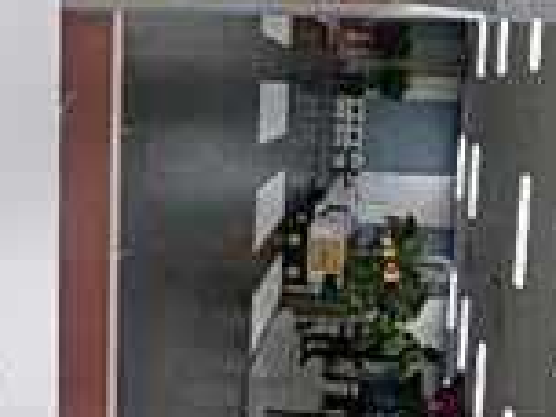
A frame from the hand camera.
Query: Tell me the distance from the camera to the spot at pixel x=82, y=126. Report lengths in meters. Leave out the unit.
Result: 2.81
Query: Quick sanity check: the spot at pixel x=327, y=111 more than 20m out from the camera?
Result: no
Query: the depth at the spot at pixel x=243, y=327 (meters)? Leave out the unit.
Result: 6.20
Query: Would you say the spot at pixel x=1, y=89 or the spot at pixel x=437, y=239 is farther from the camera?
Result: spot at pixel x=437, y=239
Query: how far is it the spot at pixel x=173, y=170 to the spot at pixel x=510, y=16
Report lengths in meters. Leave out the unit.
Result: 2.63
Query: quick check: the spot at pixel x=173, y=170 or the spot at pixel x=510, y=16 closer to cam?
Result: spot at pixel x=510, y=16
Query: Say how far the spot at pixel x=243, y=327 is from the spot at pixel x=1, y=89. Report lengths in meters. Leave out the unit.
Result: 5.81
